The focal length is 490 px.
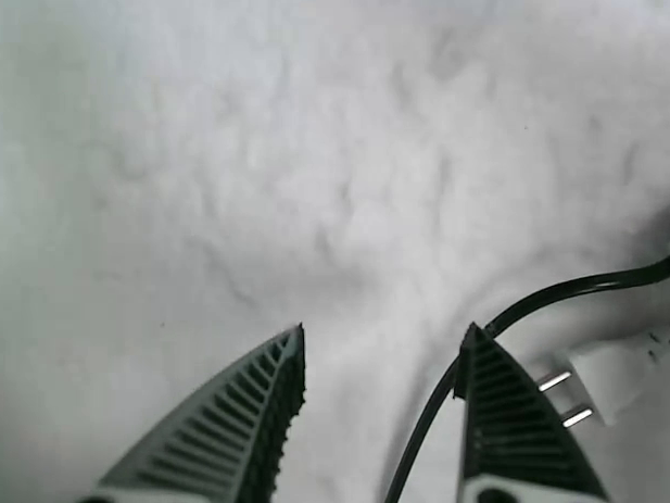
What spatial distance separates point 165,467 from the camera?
3.28 inches

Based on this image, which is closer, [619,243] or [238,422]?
[238,422]

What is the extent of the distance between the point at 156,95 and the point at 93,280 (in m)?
0.059

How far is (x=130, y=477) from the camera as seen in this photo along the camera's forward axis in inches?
3.21

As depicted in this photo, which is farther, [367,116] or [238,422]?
[367,116]

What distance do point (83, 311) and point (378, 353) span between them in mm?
90

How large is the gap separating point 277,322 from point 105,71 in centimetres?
9.0

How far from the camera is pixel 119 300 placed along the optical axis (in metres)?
0.148

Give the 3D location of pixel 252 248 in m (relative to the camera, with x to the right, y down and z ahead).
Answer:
(-0.024, -0.001, 0.145)

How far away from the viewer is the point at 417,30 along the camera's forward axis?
0.140m

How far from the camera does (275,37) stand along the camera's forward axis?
0.466ft

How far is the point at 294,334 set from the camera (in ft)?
0.392

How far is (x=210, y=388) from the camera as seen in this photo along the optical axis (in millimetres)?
100

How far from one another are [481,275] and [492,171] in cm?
3.0

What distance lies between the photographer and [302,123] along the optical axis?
0.143 meters

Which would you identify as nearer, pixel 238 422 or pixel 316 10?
pixel 238 422

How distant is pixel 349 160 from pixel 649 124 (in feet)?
0.272

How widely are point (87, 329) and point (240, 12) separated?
105mm

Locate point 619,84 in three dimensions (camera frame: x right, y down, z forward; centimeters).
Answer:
(7.8, -4.6, 13.7)

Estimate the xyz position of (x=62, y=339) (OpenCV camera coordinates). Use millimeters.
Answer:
(-83, 27, 150)

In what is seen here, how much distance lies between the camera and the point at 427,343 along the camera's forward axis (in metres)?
0.144
